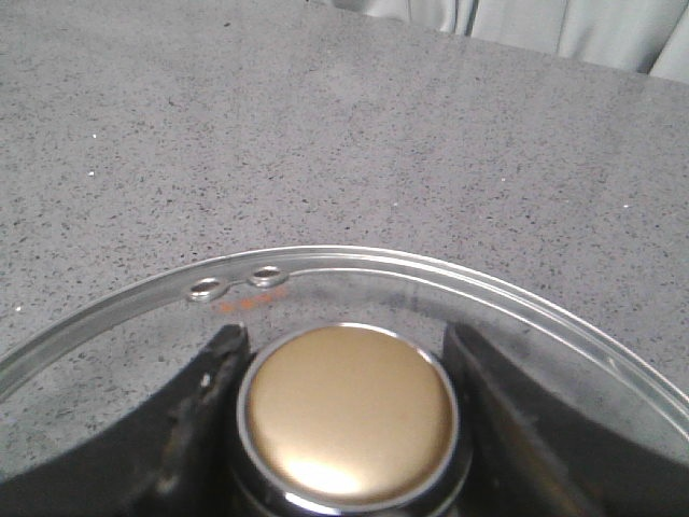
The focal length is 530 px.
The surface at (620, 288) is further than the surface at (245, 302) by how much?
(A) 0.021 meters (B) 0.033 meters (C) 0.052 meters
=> (C)
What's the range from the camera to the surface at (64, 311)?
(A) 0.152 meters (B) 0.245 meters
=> (B)
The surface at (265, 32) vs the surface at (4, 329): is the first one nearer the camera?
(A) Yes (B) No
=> (B)
